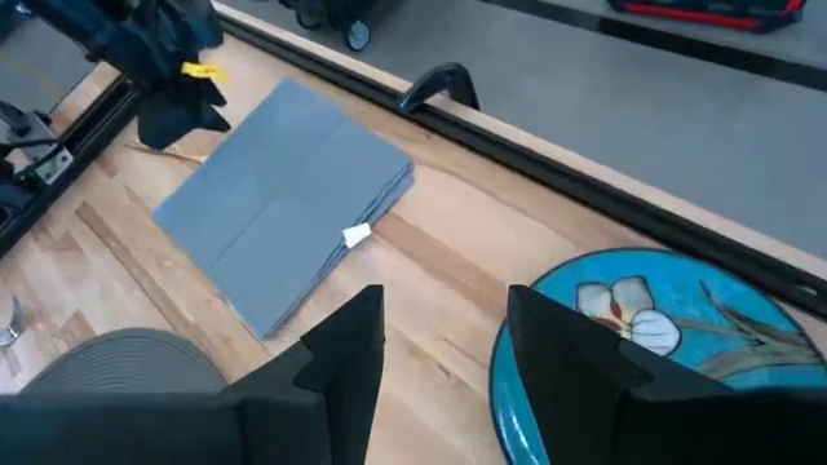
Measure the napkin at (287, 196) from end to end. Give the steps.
Actual size ≈ 24.1 cm
Endpoints: (208, 278), (359, 124)
Size in pixels = √((359 − 208)² + (278 − 124)²) = 216 px
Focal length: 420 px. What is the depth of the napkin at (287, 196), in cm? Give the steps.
Distance from the camera = focal length × actual size ÷ size in pixels = 420 × 24.1 ÷ 216 = 46.9 cm
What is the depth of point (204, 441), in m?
0.04
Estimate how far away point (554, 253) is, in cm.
36.1
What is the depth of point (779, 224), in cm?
103.9
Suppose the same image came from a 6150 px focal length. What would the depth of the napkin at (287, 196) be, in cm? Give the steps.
Distance from the camera = focal length × actual size ÷ size in pixels = 6150 × 24.1 ÷ 216 = 686.2 cm
